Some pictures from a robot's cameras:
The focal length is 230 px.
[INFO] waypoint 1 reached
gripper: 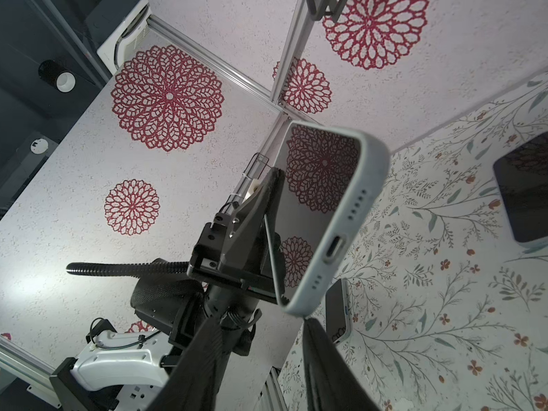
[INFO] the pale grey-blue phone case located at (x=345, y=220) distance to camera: 0.079 metres
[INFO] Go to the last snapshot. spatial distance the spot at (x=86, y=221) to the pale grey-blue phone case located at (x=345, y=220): 0.862 metres
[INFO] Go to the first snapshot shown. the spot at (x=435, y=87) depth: 0.540 metres
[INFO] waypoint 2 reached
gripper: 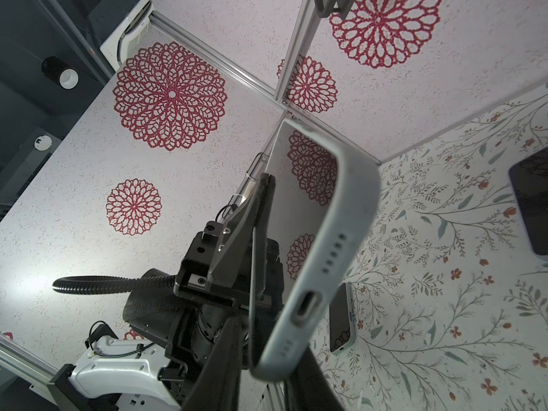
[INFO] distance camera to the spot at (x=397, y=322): 0.410 metres
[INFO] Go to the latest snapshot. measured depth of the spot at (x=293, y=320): 0.062 metres
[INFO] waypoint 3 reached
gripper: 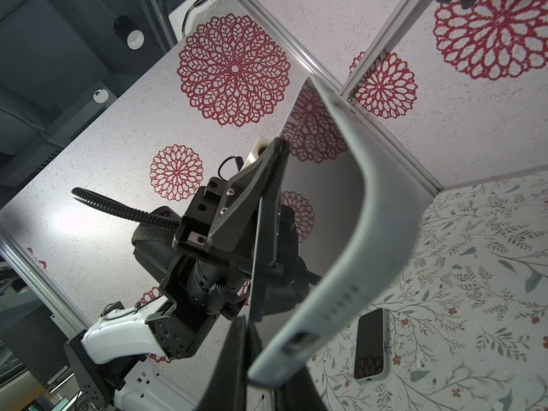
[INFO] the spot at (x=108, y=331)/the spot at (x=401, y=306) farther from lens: The spot at (x=401, y=306)
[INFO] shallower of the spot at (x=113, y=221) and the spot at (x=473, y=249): The spot at (x=473, y=249)
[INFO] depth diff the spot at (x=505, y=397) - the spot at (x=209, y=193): 0.089 metres
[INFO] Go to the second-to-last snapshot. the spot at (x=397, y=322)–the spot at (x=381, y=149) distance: 0.553 metres
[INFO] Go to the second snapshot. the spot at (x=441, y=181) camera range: 0.489 metres
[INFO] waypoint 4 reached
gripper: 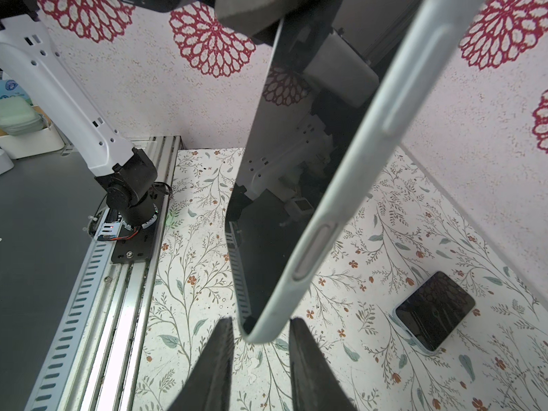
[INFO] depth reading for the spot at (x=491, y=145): 0.561 metres
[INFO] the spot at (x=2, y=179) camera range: 0.525 metres
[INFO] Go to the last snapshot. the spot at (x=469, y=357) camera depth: 0.385 metres
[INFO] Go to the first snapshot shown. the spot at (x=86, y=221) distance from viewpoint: 0.687 metres
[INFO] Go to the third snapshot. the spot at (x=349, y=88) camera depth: 0.720 metres
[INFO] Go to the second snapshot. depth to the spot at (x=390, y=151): 0.783 metres
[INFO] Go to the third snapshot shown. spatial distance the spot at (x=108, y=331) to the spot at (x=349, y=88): 0.810 metres
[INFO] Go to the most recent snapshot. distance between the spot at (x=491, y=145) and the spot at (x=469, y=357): 0.445 metres
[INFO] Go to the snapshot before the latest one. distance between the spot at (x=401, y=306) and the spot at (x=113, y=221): 0.800 metres
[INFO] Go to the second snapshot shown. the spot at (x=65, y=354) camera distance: 0.630 metres
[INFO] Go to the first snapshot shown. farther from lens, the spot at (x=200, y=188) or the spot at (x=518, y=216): The spot at (x=200, y=188)
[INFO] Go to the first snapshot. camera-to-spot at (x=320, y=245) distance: 0.083 metres
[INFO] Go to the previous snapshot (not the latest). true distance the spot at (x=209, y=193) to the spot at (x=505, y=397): 0.409 metres
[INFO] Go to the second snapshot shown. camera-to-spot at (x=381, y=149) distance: 0.794 metres
